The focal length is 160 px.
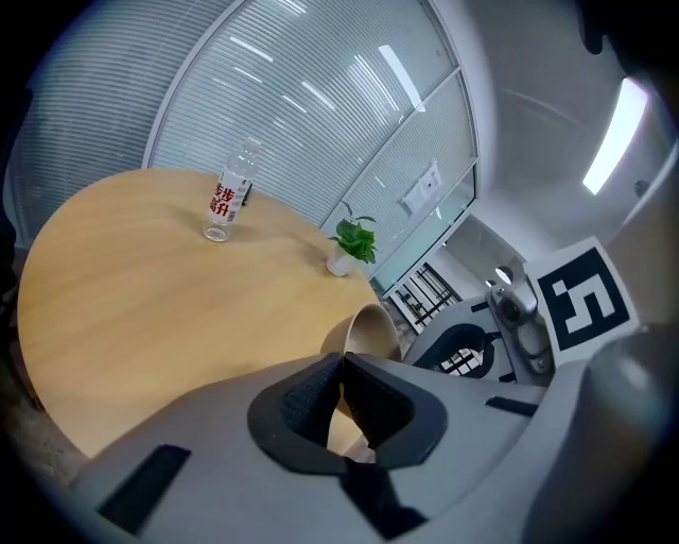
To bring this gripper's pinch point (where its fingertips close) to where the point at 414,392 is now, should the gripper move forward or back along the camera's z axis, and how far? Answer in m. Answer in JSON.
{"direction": "back", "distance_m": 0.058}

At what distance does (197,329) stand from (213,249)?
187 mm

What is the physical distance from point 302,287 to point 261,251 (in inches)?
5.68

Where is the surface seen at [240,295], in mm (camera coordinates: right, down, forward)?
(-177, 42, 258)

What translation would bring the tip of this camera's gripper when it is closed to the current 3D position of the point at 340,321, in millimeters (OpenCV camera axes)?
(-7, 66, 270)

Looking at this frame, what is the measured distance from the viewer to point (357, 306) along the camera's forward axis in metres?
0.479

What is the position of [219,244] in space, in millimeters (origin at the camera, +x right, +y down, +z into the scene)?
(-268, -61, 305)

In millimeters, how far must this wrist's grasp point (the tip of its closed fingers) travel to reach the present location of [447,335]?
90

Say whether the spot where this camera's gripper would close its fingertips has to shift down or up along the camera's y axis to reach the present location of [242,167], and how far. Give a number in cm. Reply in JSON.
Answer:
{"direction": "up", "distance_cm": 24.8}

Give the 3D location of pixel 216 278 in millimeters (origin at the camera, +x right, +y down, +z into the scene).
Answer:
(-221, 12, 248)

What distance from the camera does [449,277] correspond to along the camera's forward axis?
300.7cm

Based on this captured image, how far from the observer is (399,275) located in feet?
6.558

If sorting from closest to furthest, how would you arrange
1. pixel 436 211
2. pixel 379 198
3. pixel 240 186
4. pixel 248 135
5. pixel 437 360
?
1. pixel 437 360
2. pixel 240 186
3. pixel 248 135
4. pixel 379 198
5. pixel 436 211

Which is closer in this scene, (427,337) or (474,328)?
(474,328)

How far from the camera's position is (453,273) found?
2.992m

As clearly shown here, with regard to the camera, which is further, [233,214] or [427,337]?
[233,214]

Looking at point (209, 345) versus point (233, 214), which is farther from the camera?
point (233, 214)

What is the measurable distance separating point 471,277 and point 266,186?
3755 mm

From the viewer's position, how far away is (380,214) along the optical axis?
120.4 cm

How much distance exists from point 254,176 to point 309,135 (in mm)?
640

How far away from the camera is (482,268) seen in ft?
8.377

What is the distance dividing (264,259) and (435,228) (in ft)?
6.066

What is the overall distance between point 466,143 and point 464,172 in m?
0.297

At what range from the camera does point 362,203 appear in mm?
1085

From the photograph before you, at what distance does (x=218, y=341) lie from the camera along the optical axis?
0.591ft

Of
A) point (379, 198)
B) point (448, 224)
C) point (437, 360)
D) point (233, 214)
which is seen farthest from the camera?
point (448, 224)

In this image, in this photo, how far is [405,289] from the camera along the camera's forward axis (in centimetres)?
217.0
